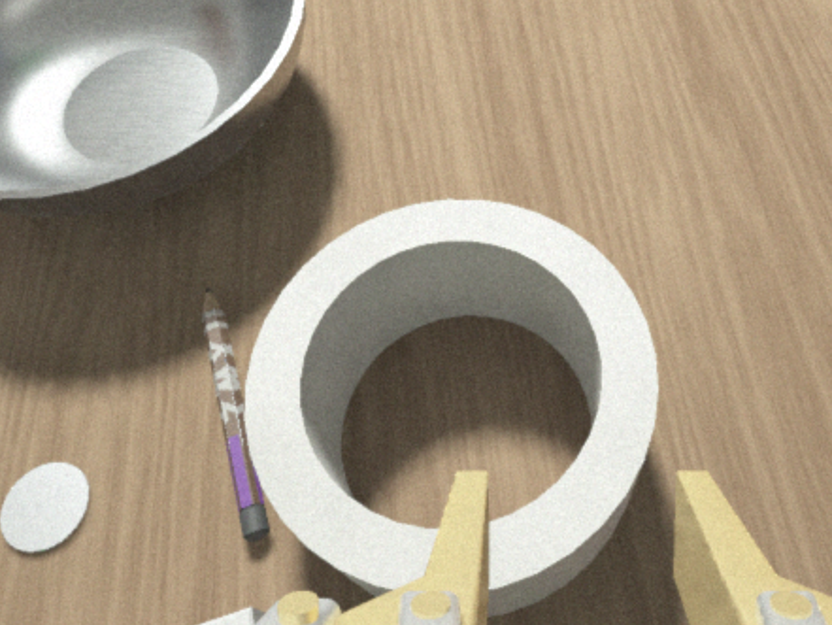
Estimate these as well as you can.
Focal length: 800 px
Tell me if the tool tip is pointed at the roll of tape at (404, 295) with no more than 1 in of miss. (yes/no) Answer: no
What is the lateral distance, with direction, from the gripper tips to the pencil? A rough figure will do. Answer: left 4 in
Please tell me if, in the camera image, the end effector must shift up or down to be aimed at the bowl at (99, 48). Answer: up
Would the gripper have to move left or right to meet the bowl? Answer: left
